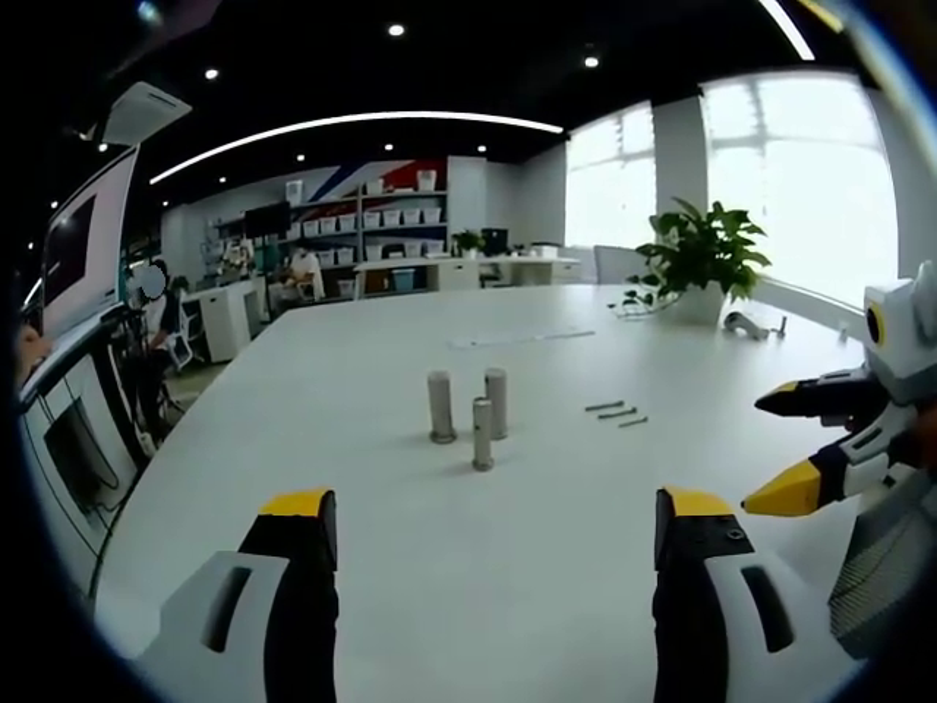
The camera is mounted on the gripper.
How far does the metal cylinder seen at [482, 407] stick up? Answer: Approx. 5.9 centimeters
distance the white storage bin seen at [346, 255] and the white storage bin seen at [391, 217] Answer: Approx. 99.1 centimeters
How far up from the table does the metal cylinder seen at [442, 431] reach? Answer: Approx. 6.3 centimeters
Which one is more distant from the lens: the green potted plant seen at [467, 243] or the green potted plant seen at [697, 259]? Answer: The green potted plant seen at [467, 243]
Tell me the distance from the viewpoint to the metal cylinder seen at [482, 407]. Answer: Approx. 22.8 centimeters
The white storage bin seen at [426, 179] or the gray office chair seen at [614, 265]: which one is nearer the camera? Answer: The gray office chair
